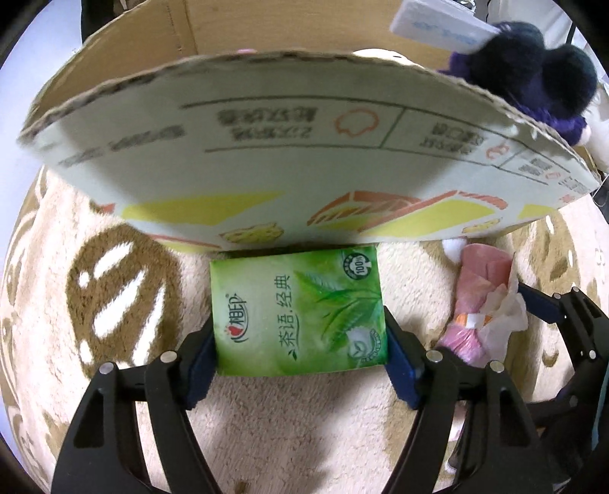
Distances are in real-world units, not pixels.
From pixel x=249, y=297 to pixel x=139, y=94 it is 80 mm.
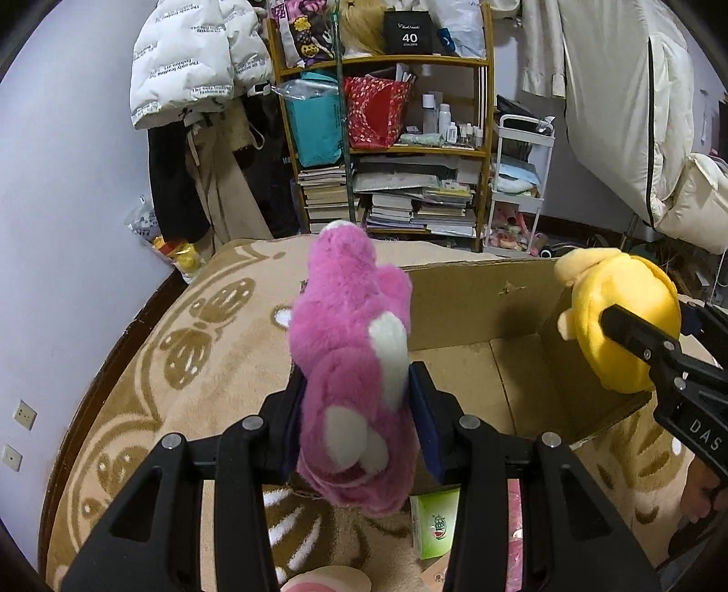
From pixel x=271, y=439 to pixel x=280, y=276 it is 348 mm.
